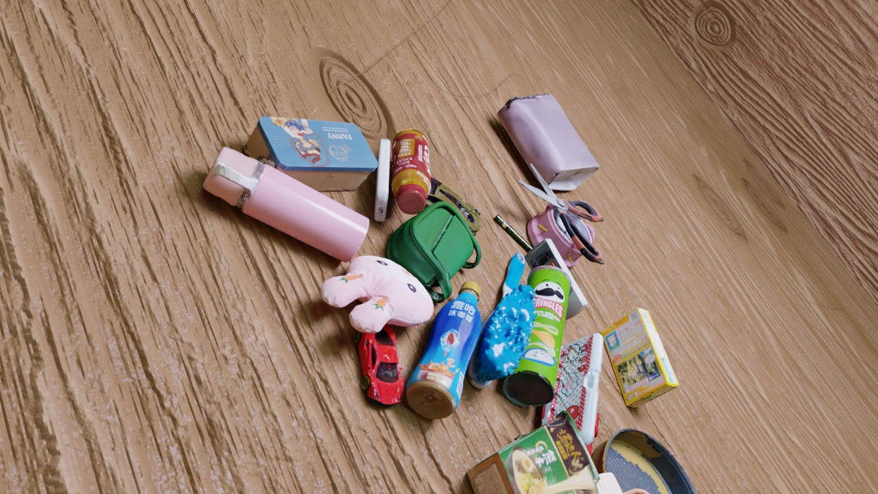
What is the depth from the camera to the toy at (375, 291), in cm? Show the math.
Edges: (320, 296), (430, 296)
Actual span parallel to the image plane ≈ 13.5 cm
Span in the image = 430 − 320 = 110 px
Focal length ≈ 630 px
Depth = focal length × actual span / span in the image = 630 × 13.5 / 110 = 77.3 cm
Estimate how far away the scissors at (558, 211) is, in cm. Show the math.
Edges: (529, 164), (603, 263)
Actual span parallel to the image plane ≈ 22.1 cm
Span in the image = √((603 − 529)² + (263 − 164)²) = 124 px
Depth = focal length × actual span / span in the image = 630 × 22.1 / 124 = 112.3 cm
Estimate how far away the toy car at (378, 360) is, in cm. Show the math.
Edges: (373, 333), (387, 406)
Actual span parallel to the image plane ≈ 8.7 cm
Span in the image = √((387 − 373)² + (406 − 333)²) = 74 px
Depth = focal length × actual span / span in the image = 630 × 8.7 / 74 = 74.1 cm
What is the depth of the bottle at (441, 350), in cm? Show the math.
Edges: (468, 281), (426, 419)
Actual span parallel to the image plane ≈ 18.5 cm
Span in the image = √((468 − 426)² + (419 − 281)²) = 144 px
Depth = focal length × actual span / span in the image = 630 × 18.5 / 144 = 80.9 cm
